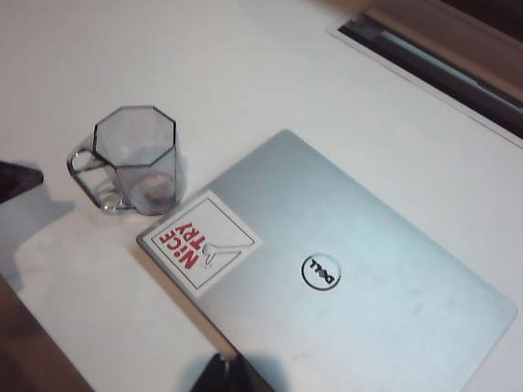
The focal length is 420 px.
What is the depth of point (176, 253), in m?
0.430
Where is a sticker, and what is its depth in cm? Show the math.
Pixel: (204, 240)
Opposite edges: (168, 269), (235, 214)
Apparent size = √((235 − 168)² + (269 − 214)²) = 87 px
Actual size ≈ 9.0 cm
Distance from the camera = focal length × actual size / apparent size = 420 × 9.0 / 87 = 43.4 cm
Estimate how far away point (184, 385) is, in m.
0.384
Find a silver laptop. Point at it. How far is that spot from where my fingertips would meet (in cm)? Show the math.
Where the fingertips would meet: pixel (228, 372), depth ≈ 9.6 cm
Silver laptop: pixel (360, 320), depth ≈ 40.0 cm
Forward = object depth − fingertip depth = 40.0 − 9.6 = 30.4 cm
Right of the fingertips ≈ 9.6 cm
Down from the fingertips ≈ 6.9 cm
Straight-line distance = √(forward² + right² + down²) = √(30.4² + 9.6² + 6.9²) = 32.6 cm
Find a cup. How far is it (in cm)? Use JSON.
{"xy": [124, 166], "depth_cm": 38.4}
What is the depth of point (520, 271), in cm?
45.2
